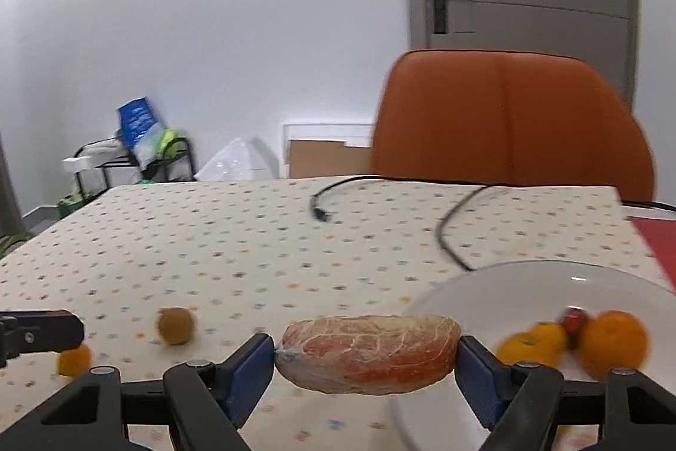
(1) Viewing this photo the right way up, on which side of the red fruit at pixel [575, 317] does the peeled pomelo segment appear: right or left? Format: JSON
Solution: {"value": "left"}
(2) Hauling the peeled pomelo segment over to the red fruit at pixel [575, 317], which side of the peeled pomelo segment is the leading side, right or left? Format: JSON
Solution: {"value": "right"}
